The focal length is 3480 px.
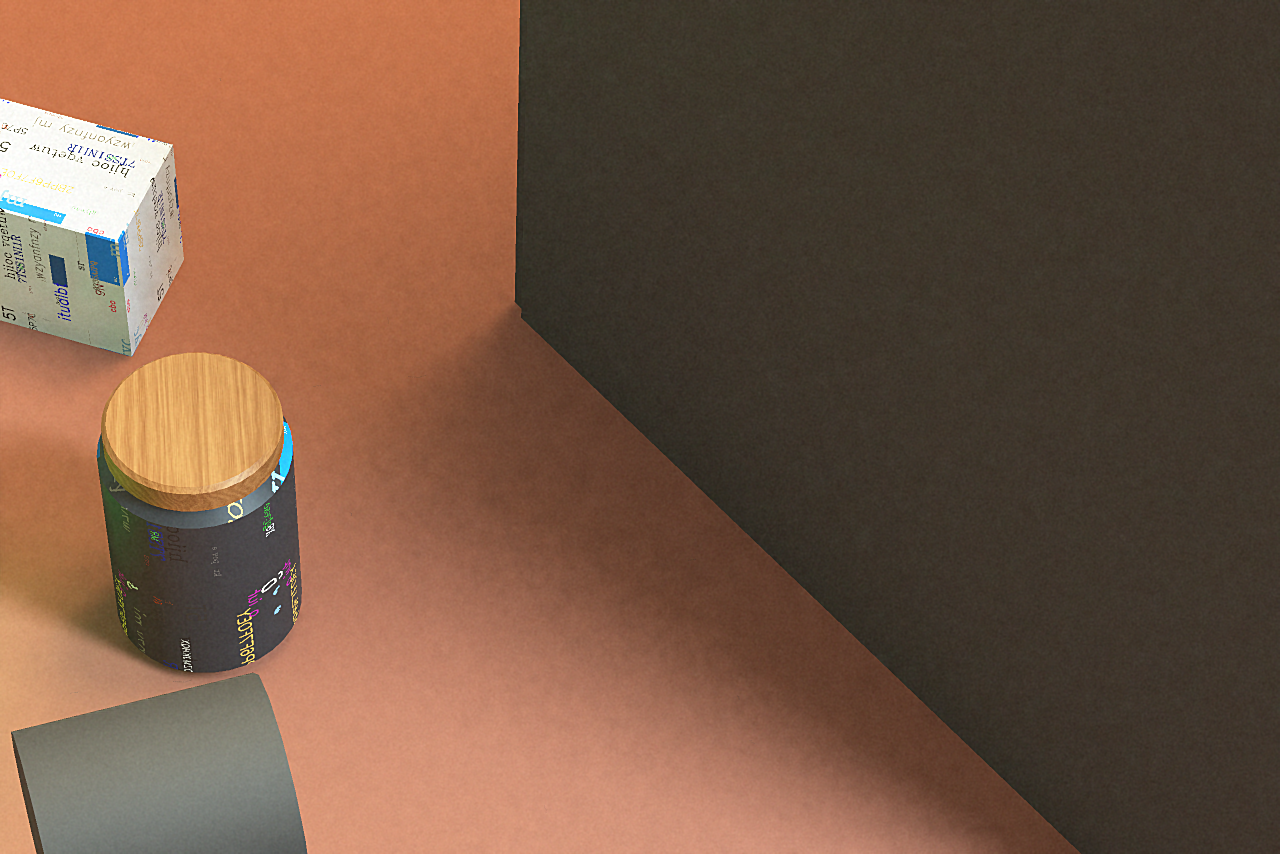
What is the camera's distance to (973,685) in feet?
4.607

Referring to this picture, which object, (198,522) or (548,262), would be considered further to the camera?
(548,262)

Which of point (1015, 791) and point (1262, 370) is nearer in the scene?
point (1262, 370)

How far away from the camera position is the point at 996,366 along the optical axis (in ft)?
4.157

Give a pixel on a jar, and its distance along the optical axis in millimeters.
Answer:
[200, 512], 1355 millimeters

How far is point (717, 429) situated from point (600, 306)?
7.8 centimetres

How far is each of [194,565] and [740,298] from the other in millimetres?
242

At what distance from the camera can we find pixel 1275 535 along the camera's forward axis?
118.0 centimetres

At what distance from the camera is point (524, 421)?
1530 millimetres

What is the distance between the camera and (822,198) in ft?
4.281

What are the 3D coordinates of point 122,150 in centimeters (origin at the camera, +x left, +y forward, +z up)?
(22.5, 151.5, 12.0)

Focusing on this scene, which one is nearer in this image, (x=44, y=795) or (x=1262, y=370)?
(x=44, y=795)

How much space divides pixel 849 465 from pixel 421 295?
0.267m

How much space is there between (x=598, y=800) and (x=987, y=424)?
9.50 inches

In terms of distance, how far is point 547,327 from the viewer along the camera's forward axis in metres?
1.550

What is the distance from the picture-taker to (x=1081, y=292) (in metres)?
1.199

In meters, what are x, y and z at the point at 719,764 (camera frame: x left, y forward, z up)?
(-0.032, 1.423, -0.138)

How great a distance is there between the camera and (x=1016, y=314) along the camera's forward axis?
48.77 inches
